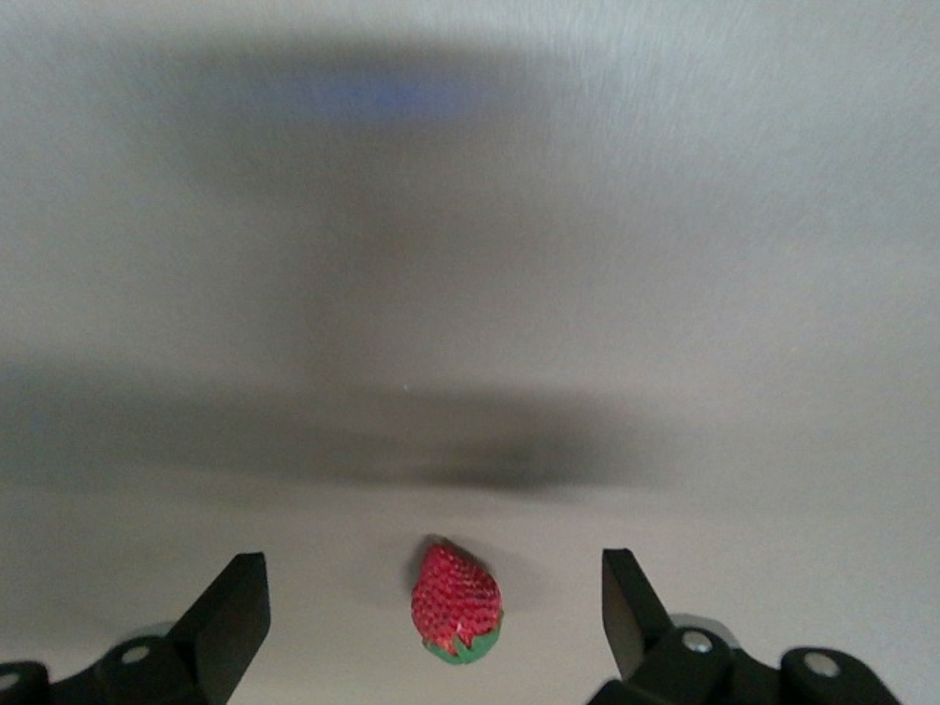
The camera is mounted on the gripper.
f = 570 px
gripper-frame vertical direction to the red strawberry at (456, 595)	down
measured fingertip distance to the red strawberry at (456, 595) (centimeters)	3.4
